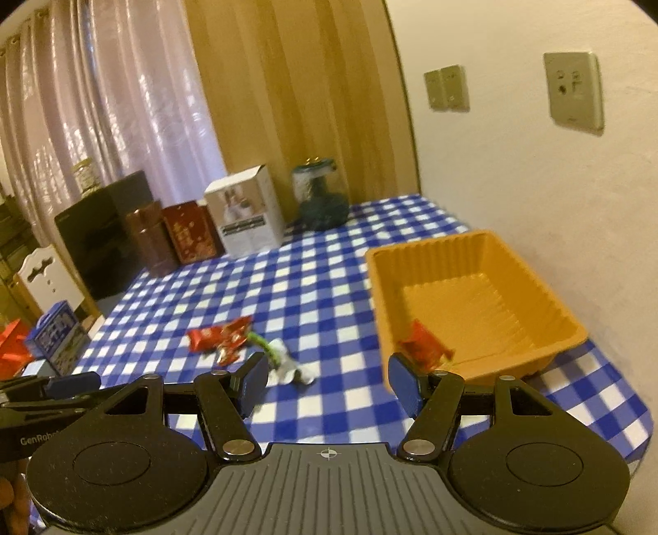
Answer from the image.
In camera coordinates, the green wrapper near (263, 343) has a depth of 38 centimeters.
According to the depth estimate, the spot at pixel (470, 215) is 57 centimeters from the camera.
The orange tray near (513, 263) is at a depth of 36 centimeters.
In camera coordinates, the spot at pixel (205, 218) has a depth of 69 centimeters.
